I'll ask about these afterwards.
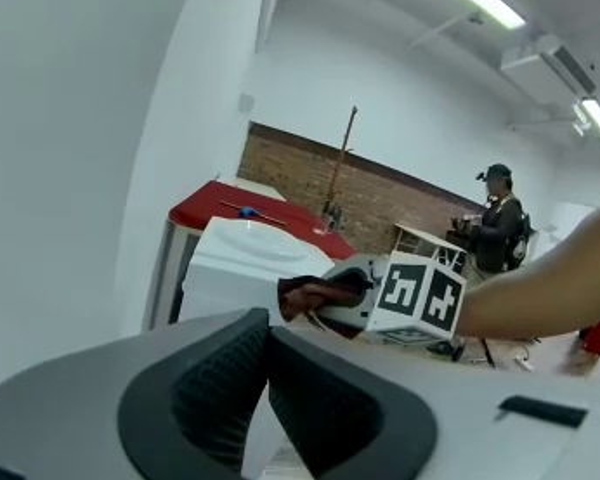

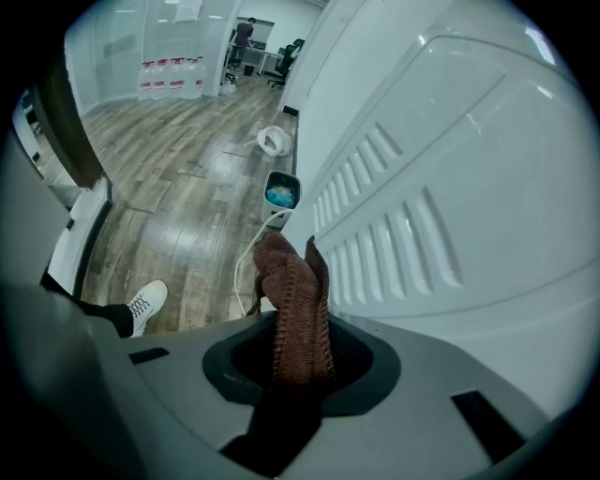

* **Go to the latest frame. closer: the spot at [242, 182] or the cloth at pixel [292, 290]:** cloth at pixel [292, 290]
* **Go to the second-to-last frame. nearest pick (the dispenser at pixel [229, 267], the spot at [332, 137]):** dispenser at pixel [229, 267]
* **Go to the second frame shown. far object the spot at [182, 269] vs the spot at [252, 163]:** spot at [252, 163]
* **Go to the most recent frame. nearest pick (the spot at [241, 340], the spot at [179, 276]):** spot at [241, 340]
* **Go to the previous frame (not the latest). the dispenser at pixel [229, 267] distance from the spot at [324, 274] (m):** 0.14
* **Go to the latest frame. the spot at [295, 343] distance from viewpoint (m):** 0.07
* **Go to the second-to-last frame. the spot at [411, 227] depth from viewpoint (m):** 3.60
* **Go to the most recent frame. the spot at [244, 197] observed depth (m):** 0.78
